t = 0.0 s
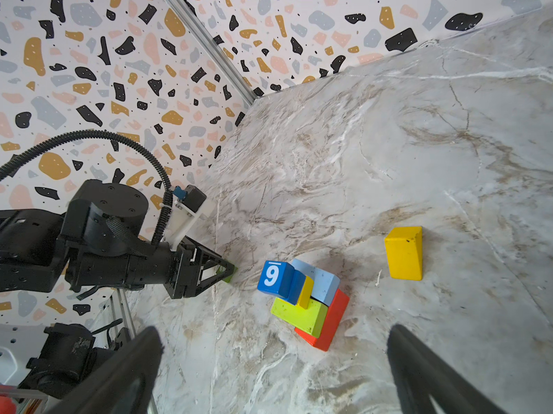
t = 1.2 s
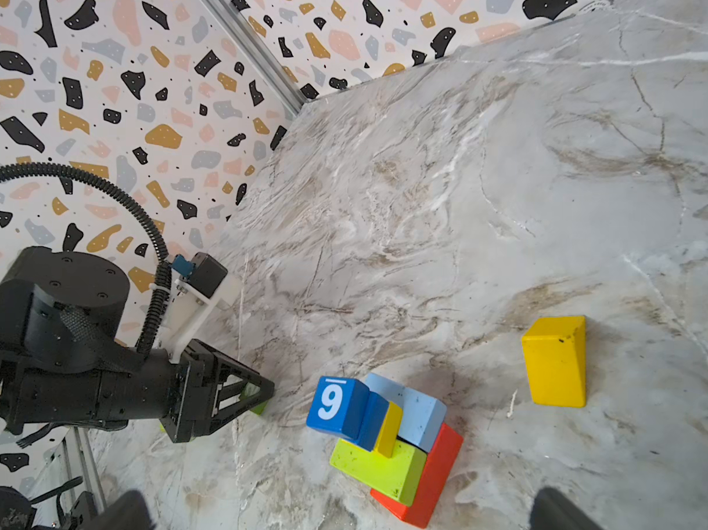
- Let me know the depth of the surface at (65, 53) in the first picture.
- Depth: 0.565 m.
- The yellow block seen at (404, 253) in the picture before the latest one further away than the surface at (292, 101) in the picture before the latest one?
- No.
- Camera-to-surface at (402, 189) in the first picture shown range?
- 0.296 m, roughly.
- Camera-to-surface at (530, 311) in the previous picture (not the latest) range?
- I'd estimate 0.178 m.
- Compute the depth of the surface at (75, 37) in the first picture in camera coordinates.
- Depth: 0.570 m.
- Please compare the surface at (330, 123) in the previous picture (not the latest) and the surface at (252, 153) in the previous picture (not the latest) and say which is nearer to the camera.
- The surface at (330, 123) in the previous picture (not the latest) is nearer the lens.
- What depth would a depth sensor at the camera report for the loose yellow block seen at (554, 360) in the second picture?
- That's 0.234 m.
